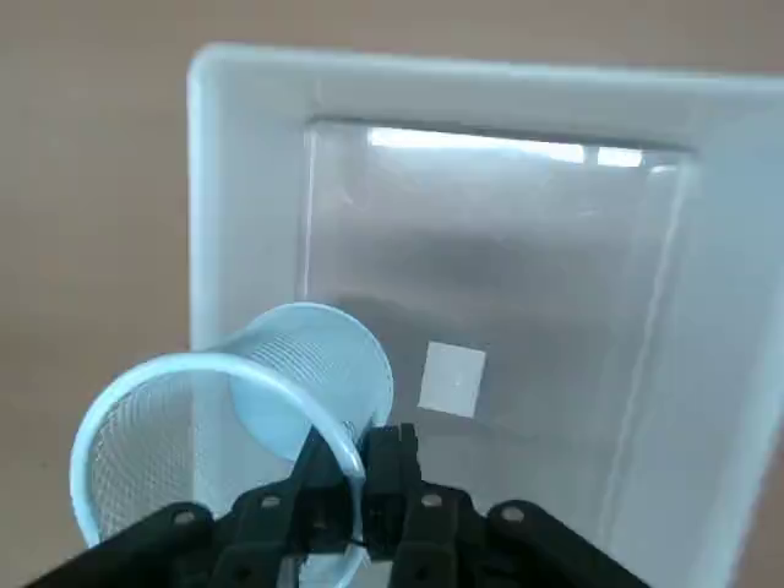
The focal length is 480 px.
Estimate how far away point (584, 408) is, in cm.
29.0
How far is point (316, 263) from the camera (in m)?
0.300
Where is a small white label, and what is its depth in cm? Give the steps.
Pixel: (453, 368)
Opposite edges: (445, 412), (458, 345)
Size in pixels = sqrt((458 - 445)^2 + (412 - 345)^2) = 68 px
Physical size ≈ 4.5 cm
Depth = focal length * physical size / size in pixels = 480 * 4.5 / 68 = 31.8 cm
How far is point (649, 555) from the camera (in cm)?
30.6
